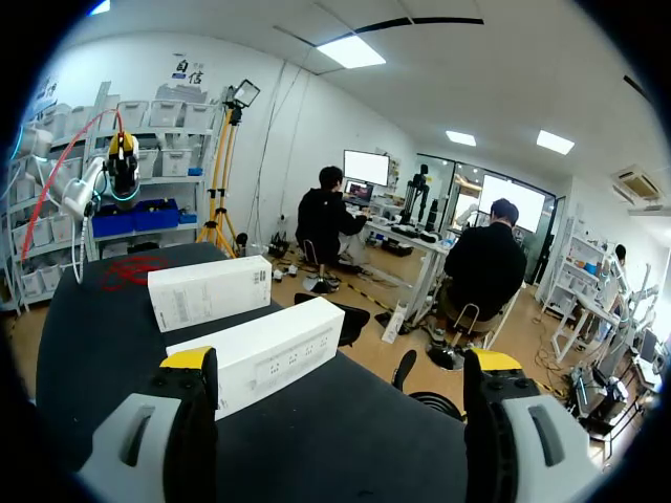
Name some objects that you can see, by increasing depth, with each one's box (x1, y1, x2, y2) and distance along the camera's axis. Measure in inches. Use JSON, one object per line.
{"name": "white power strip box", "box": [167, 298, 344, 420], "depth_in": 9.5}
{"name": "white power strip box", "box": [148, 256, 272, 332], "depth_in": 13.3}
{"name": "black chair", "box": [392, 350, 463, 421], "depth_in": 26.8}
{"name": "black chair", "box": [295, 292, 370, 347], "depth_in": 33.2}
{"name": "white plastic bin", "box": [183, 103, 215, 130], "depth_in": 50.0}
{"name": "white plastic bin", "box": [161, 149, 191, 177], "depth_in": 50.6}
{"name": "white desk", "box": [363, 221, 449, 326], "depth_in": 66.6}
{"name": "yellow tripod", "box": [196, 107, 246, 258], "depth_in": 69.7}
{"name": "computer monitor", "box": [344, 150, 390, 187], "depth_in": 92.5}

